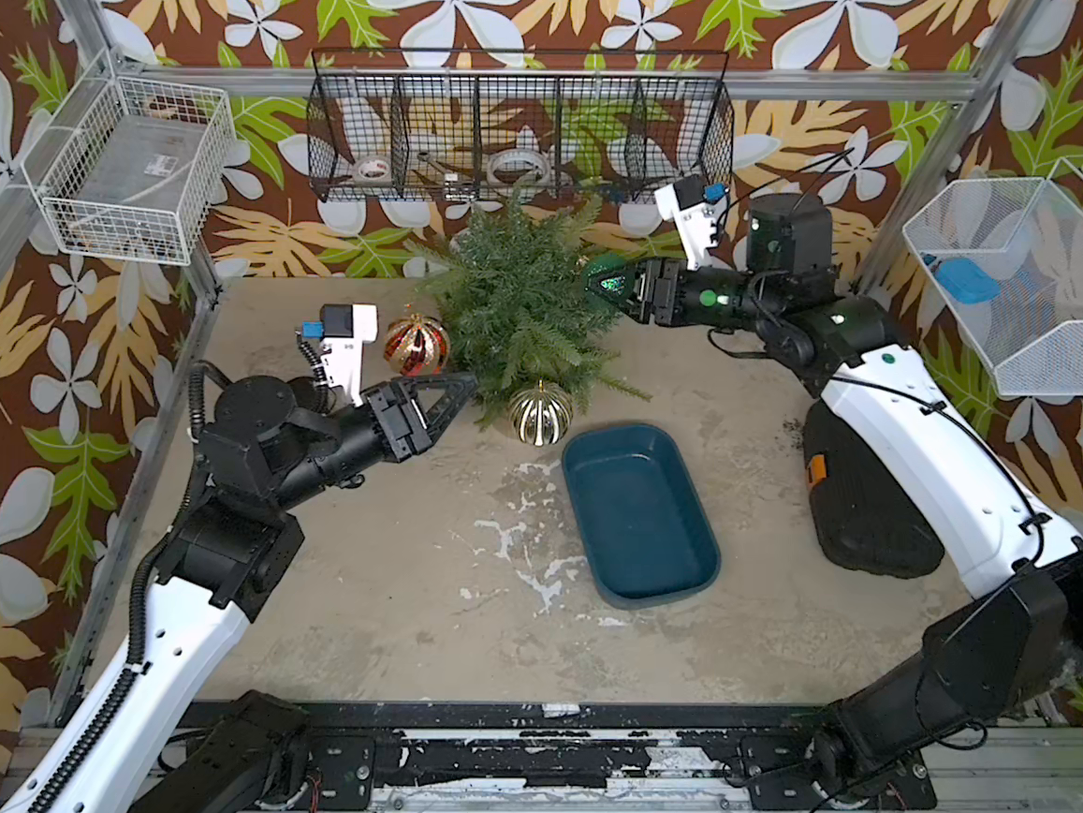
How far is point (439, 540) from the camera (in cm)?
94.0
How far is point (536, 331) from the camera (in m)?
0.80
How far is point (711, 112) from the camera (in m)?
0.97
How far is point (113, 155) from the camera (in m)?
0.89
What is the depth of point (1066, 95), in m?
0.83
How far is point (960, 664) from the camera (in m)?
0.47
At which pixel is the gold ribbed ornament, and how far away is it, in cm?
(540, 416), 75.4 cm
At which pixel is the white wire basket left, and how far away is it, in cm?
(124, 163), 87.6 cm
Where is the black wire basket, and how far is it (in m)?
(481, 124), 0.990 m
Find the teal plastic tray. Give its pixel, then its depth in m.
(648, 536), 0.921 m
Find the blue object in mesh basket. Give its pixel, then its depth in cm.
(969, 281), 87.7 cm
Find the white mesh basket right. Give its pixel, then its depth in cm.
(1057, 301), 83.1 cm
